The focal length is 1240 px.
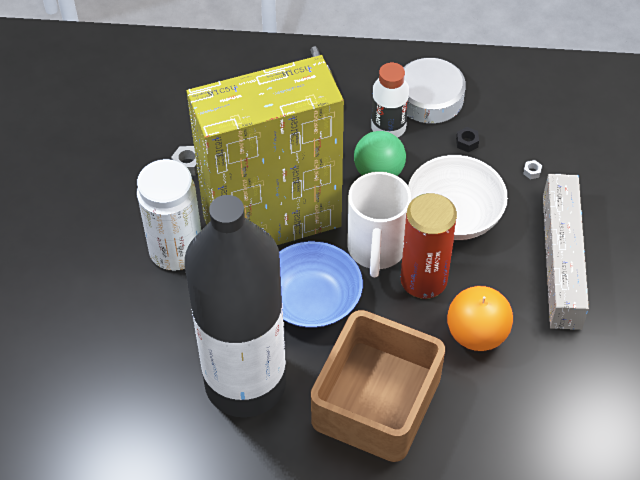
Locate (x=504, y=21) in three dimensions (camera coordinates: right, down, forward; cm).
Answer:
(40.3, -47.7, 271.6)

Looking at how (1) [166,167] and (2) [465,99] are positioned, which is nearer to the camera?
(1) [166,167]

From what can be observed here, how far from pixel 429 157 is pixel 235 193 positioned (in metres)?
0.291

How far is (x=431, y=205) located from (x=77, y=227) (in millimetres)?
428

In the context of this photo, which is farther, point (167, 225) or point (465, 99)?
point (465, 99)

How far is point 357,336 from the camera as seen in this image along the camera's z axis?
1345mm

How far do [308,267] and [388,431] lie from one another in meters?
0.250

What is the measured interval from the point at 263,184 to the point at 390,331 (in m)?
0.208

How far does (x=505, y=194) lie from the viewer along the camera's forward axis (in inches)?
56.15

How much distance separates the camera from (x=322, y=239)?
4.729ft

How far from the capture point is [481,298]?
4.325ft

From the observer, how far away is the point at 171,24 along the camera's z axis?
8.906 ft

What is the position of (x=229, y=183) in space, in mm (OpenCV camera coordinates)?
(-96, -60, 1314)

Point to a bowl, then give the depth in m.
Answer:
[318, 284], 1.401 m

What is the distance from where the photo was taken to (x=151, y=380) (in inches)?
52.61

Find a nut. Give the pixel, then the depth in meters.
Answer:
[467, 144], 1.504 meters

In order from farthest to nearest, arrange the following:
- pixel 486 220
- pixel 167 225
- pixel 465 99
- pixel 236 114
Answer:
pixel 465 99, pixel 486 220, pixel 167 225, pixel 236 114

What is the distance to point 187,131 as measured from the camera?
153.5cm

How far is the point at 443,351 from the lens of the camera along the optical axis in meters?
1.287
